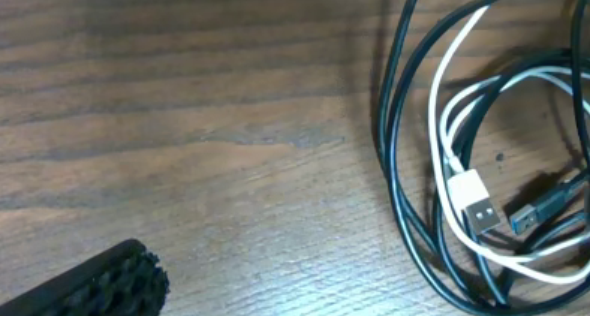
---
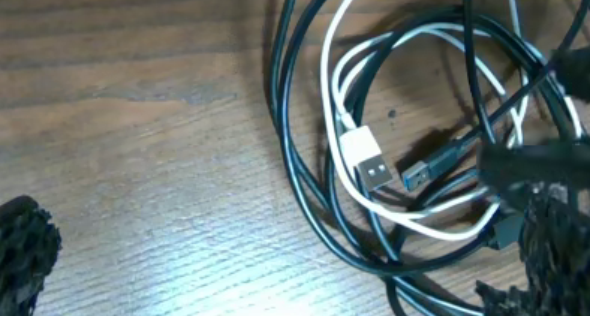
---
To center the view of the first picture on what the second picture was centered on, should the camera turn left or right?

Right.

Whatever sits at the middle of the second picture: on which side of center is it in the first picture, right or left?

Right.

